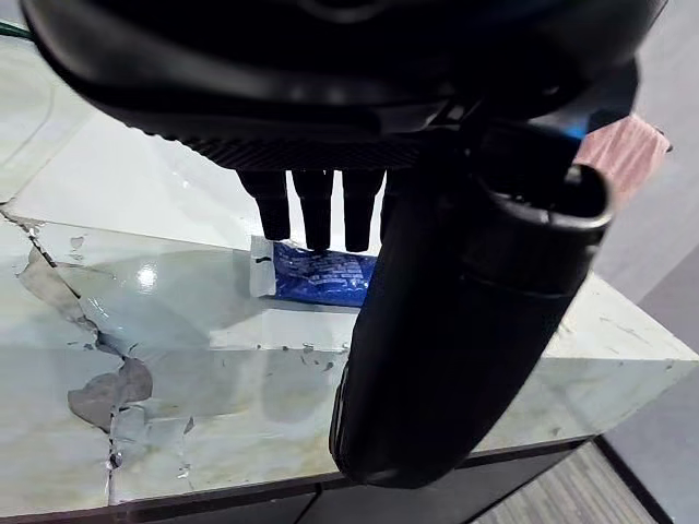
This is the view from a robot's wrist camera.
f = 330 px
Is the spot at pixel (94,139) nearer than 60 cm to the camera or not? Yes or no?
yes
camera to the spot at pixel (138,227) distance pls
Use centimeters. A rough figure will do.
about 19 cm
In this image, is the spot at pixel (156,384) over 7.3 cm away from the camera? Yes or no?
yes
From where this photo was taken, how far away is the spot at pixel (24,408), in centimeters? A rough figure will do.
about 13 cm
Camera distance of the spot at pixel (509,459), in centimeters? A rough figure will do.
about 38 cm
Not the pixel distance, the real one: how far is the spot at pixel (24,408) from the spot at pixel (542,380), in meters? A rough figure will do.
about 0.31 m
